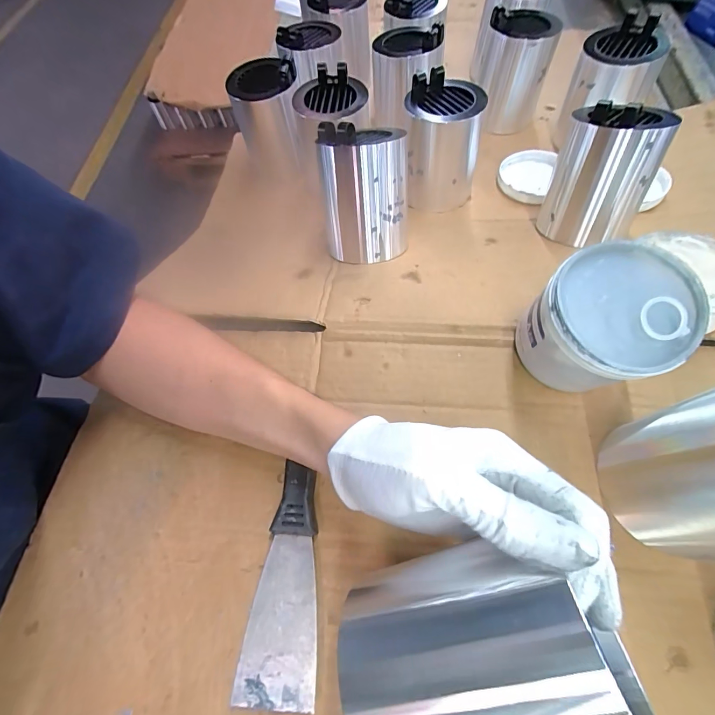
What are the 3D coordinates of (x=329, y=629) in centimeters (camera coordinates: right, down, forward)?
(-1.8, 17.5, 23.3)

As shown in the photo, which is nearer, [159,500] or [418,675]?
[418,675]

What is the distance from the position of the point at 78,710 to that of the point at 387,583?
215 millimetres

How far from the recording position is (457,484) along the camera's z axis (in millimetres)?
158

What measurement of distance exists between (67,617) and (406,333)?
318 millimetres

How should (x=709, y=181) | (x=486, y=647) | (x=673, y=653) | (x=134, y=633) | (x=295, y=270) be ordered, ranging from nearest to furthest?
(x=486, y=647) < (x=673, y=653) < (x=134, y=633) < (x=295, y=270) < (x=709, y=181)

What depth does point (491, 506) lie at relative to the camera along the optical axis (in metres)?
0.151

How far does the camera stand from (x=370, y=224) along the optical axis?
0.356m

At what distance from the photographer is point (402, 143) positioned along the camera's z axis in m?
0.323

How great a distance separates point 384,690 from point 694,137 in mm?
663

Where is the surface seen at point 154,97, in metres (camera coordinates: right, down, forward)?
(-0.852, -1.094, 1.525)

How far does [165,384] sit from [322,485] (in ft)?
0.439

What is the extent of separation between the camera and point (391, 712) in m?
0.161

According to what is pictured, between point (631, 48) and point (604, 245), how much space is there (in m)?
0.373

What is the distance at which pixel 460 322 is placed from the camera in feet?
1.009

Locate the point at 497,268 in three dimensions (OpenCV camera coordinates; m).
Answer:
(0.137, -0.088, 0.357)

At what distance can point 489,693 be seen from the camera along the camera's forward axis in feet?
0.481

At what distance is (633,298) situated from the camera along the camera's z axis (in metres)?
0.224

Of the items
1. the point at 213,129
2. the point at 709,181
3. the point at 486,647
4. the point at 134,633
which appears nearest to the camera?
the point at 486,647

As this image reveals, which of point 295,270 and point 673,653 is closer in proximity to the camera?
point 673,653

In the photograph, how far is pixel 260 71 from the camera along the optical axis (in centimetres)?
45.1

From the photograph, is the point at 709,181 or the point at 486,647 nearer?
the point at 486,647

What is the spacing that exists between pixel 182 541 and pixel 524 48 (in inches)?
24.75
